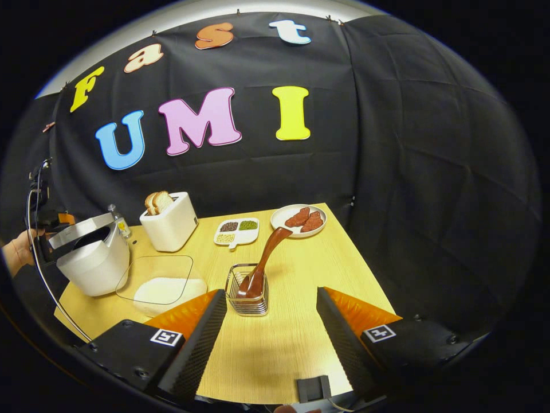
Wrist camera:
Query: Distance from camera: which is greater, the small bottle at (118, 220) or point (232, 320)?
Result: The small bottle at (118, 220) lies farther out.
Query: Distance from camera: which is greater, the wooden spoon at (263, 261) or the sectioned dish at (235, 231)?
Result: The sectioned dish lies farther out.
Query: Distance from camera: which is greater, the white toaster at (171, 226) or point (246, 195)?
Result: Point (246, 195) lies farther out.
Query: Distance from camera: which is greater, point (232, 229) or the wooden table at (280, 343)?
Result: Point (232, 229) lies farther out.
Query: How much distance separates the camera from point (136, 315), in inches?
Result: That's 11.0in.
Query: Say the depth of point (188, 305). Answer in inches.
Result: Its depth is about 4.0in.
